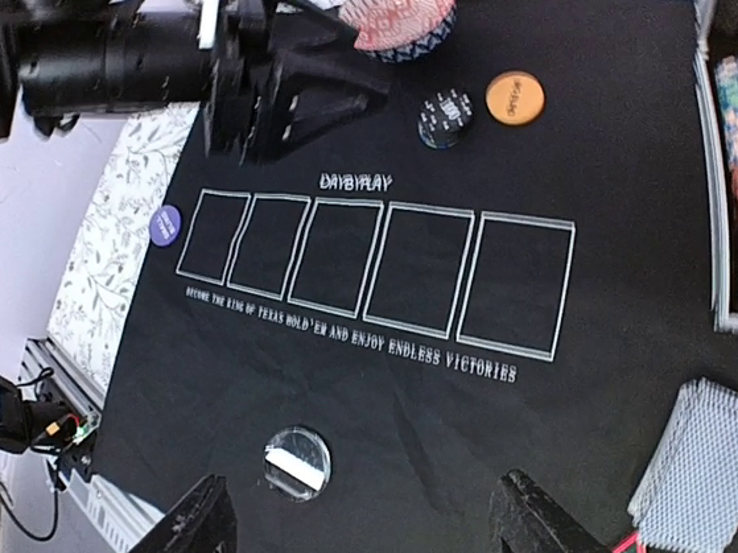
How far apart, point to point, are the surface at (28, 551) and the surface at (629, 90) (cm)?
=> 101.0 centimeters
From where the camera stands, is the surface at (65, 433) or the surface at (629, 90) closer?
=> the surface at (629, 90)
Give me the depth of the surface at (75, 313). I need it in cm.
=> 55.3 centimeters
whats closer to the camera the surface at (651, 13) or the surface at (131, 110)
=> the surface at (131, 110)
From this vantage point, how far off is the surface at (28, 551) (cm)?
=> 50.4 centimeters
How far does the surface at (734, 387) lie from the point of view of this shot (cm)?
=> 22.1 centimeters
